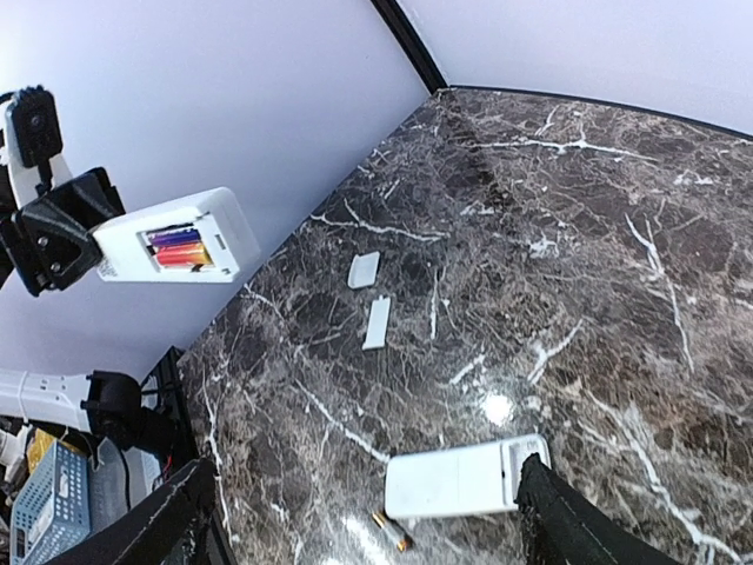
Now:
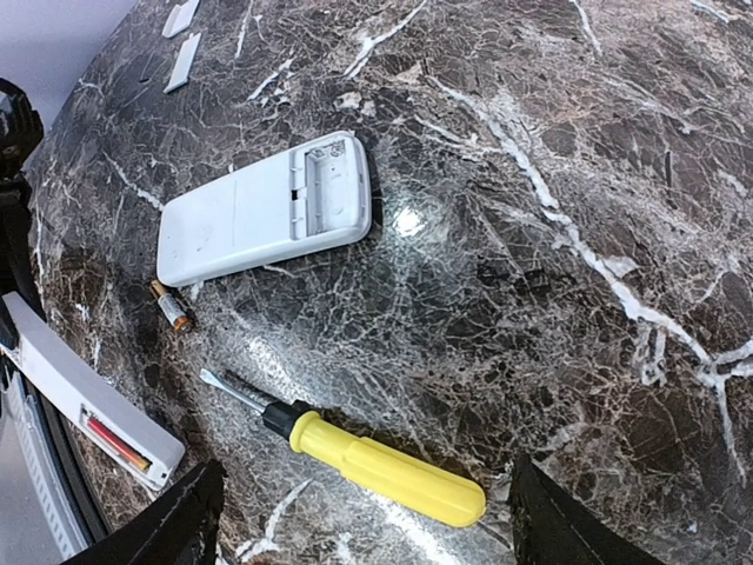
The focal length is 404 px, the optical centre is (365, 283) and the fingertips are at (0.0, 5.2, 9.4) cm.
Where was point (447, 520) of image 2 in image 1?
out of view
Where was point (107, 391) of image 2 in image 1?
out of view
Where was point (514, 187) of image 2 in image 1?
[636, 472]
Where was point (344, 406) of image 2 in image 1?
out of view
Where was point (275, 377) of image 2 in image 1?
out of view
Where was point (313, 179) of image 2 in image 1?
[516, 465]
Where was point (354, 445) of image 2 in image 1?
out of view
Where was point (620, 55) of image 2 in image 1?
[704, 371]
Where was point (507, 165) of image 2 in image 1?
[633, 458]
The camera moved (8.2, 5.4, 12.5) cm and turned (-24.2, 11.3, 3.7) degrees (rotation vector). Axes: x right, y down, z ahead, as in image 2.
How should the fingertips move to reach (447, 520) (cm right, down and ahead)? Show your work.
Same point in image 1: out of view, so can't triangulate
Depth by eye ≈ 12.7 cm
Right of the camera ≈ 3.0 cm
Down from the camera ≈ 8.6 cm
From the fingertips = (right, down, depth) − fingertips = (3.0, 8.6, 12.7) − (0.0, 5.2, 9.4) = (3.0, 3.4, 3.3) cm
Would the fingertips close on that exact spot? no
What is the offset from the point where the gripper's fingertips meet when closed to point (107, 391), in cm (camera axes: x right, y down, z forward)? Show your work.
Same point in image 1: out of view, so can't triangulate
Depth by eye ≈ 18.4 cm
Right of the camera ≈ -14.1 cm
Down from the camera ≈ 5.9 cm
From the fingertips = (right, down, depth) − fingertips = (-14.1, 5.9, 18.4) − (0.0, 5.2, 9.4) = (-14.1, 0.7, 9.0) cm
Would the fingertips close on that exact spot? no
